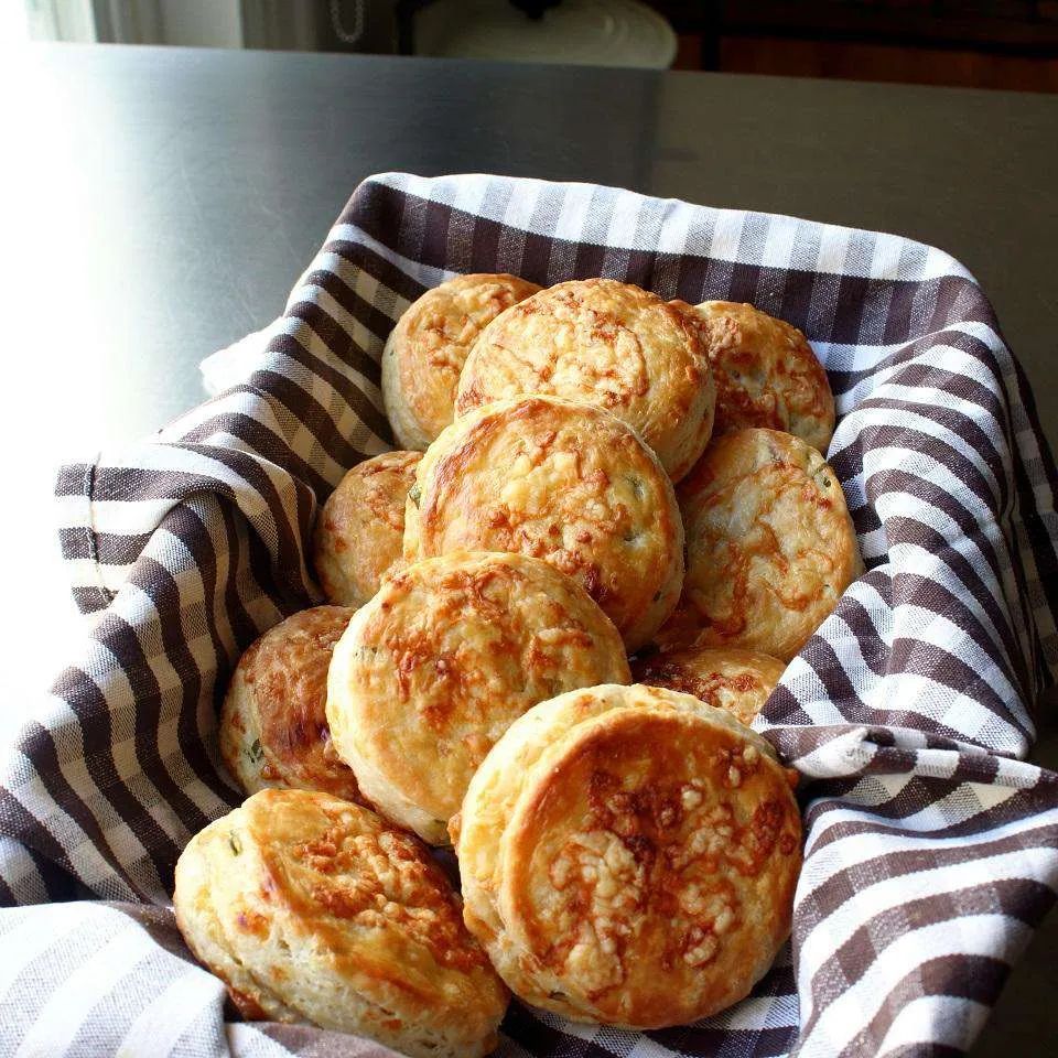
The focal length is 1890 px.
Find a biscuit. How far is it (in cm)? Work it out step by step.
Location: (630, 857)
Edge pixels: (485, 758), (773, 957)
Size in pixels = sqrt((773 - 485)^2 + (957 - 758)^2) = 350 px
Physical size: about 7.5 cm
Depth = focal length * physical size / size in pixels = 1890 * 7.5 / 350 = 40.5 cm
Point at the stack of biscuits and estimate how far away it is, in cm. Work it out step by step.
Location: (532, 682)
Edge pixels: (378, 1035), (709, 302)
Size in pixels = sqrt((709 - 378)^2 + (1035 - 302)^2) = 804 px
Physical size: about 18.6 cm
Depth = focal length * physical size / size in pixels = 1890 * 18.6 / 804 = 43.7 cm
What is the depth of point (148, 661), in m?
0.457
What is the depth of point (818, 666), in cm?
45.5
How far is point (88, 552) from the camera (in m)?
0.494
